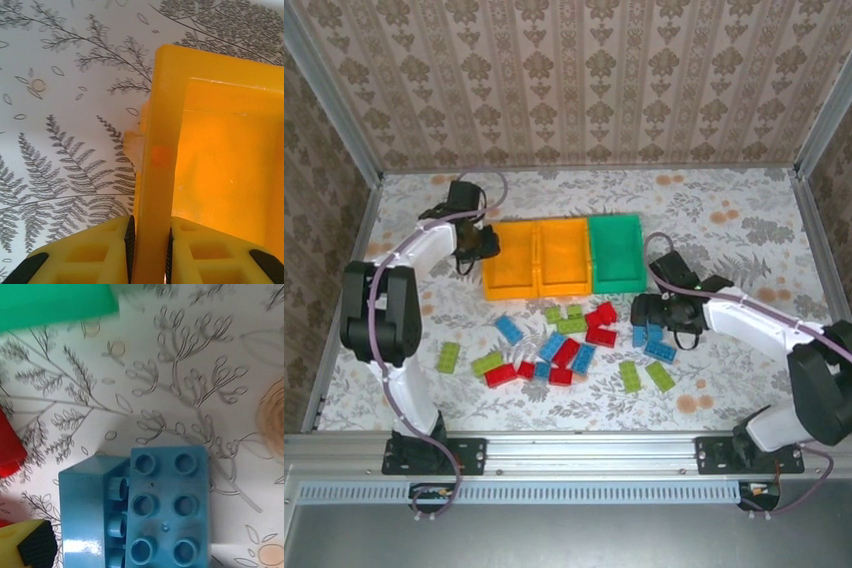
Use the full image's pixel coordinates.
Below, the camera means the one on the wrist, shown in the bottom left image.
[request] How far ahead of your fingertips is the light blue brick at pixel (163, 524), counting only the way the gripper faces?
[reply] 13 mm
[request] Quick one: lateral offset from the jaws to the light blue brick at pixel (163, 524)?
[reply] left 7 mm
